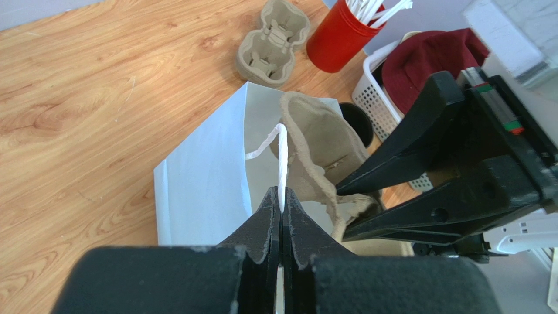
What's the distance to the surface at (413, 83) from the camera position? 55.1 cm
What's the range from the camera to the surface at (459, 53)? 50.1 cm
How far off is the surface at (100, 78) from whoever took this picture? 45.8 cm
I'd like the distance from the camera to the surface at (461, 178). 13.8 cm
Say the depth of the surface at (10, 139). 38.6 cm
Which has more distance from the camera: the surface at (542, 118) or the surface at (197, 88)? the surface at (197, 88)
